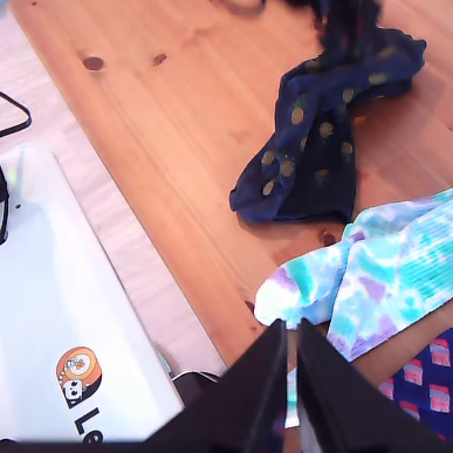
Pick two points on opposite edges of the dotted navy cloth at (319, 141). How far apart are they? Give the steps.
Real size: about 18.8 cm
Endpoints: (283, 220), (373, 26)
Size in pixels = sqrt((373 - 283)^2 + (220 - 26)^2) = 214 px
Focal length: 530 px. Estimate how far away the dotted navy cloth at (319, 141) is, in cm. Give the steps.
Distance from the camera = focal length * real size / size in pixels = 530 * 18.8 / 214 = 46.6 cm
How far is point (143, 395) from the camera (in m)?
0.428
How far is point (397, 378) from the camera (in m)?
0.422
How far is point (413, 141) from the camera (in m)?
0.551
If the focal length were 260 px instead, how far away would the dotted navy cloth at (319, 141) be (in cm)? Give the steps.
Distance from the camera = focal length * real size / size in pixels = 260 * 18.8 / 214 = 22.8 cm
